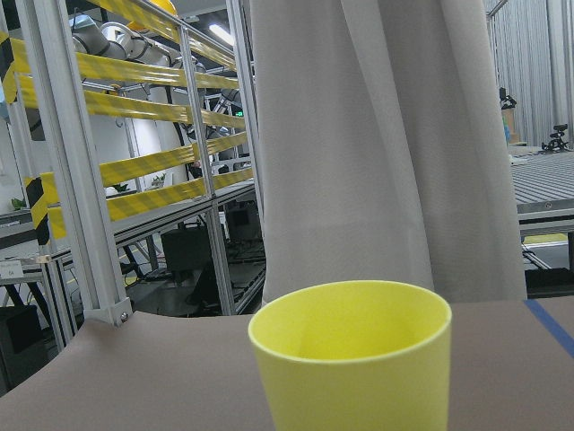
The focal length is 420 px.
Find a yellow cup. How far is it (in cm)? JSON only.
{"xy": [339, 365], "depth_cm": 12.9}
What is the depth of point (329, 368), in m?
0.130
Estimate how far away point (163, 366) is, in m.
0.341
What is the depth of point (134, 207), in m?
1.626
